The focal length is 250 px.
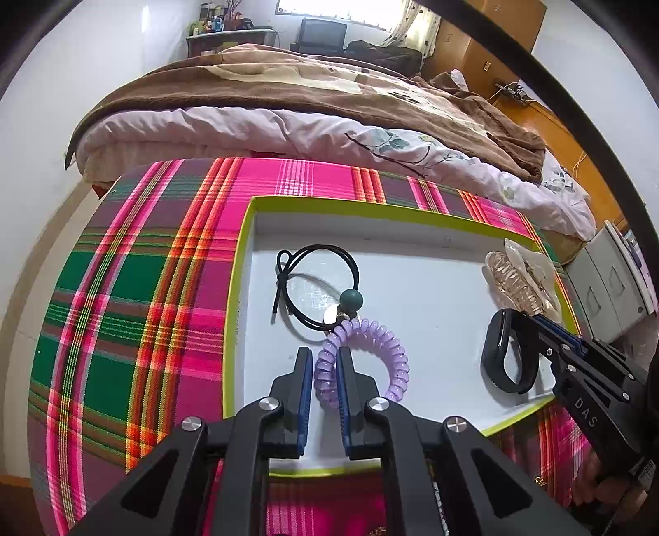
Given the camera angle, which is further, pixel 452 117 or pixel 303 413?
pixel 452 117

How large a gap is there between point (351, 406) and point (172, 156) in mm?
574

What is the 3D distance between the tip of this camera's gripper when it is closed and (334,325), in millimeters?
17

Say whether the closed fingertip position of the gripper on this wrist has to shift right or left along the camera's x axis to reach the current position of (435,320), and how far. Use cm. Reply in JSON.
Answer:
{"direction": "right", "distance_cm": 7.4}

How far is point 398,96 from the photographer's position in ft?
2.482

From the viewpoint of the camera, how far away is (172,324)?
12.7cm

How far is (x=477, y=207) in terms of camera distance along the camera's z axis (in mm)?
264

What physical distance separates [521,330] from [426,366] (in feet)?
0.317

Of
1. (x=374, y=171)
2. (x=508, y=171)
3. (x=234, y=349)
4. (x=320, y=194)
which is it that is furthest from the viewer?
(x=508, y=171)

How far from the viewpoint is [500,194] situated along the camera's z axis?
0.512 m

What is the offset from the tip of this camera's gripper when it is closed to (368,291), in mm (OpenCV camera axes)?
(27, -33, 32)

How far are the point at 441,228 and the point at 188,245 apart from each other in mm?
191

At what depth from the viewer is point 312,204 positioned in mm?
159

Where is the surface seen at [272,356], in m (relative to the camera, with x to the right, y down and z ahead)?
(-0.029, 0.036, 0.129)

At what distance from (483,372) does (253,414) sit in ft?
0.500

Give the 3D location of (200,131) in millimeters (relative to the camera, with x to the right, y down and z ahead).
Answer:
(-249, -311, 385)

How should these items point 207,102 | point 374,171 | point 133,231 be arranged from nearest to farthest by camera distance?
point 133,231, point 374,171, point 207,102

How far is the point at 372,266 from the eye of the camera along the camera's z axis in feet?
0.570

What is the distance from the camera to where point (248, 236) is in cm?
14.1

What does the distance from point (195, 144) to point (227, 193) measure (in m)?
0.357

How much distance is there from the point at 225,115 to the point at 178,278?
17.08 inches

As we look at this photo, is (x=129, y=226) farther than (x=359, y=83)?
No

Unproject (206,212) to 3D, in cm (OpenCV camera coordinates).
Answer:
(-9.5, -5.9, 17.8)

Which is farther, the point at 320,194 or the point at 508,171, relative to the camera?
the point at 508,171

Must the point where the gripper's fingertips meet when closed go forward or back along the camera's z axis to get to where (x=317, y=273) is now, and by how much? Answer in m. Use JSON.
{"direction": "forward", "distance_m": 0.032}

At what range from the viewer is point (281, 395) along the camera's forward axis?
8.3 cm

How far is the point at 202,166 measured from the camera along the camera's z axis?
0.691 ft
